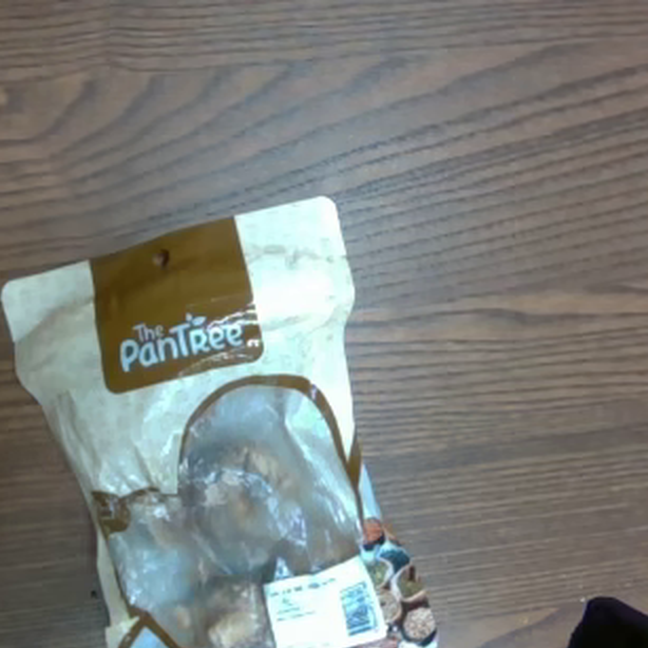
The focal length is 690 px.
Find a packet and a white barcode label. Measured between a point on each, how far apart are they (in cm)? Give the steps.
Packet: pixel (182, 366), depth ~ 29.1 cm
White barcode label: pixel (321, 604), depth ~ 30.1 cm
Difference across the image ~ 12.1 cm
Depth difference = 30.1 - 29.1 = 1.0 cm
Distance = sqrt(difference across the image**2 + depth difference**2) = sqrt(12.1**2 + 1.0**2) = 12.1 cm
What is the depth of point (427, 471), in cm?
34.3
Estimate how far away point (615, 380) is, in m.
0.350
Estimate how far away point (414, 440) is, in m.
0.341
